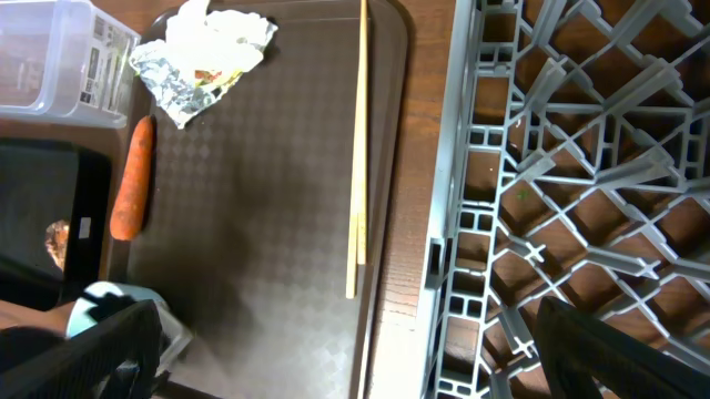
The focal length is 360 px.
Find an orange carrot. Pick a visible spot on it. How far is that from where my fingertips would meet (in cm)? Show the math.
Where the fingertips would meet: pixel (350, 329), depth ≈ 9.5 cm
Orange carrot: pixel (129, 208), depth ≈ 37.2 cm
Forward = object depth − fingertip depth = 37.2 − 9.5 = 27.7 cm
Right of the fingertips ≈ -23.1 cm
Down from the fingertips ≈ -2.3 cm
Distance = √(forward² + right² + down²) = √(27.7² + (-23.1)² + (-2.3)²) = 36.1 cm
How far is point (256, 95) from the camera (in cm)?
36.2
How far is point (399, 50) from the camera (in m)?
0.319
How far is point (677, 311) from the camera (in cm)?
25.0
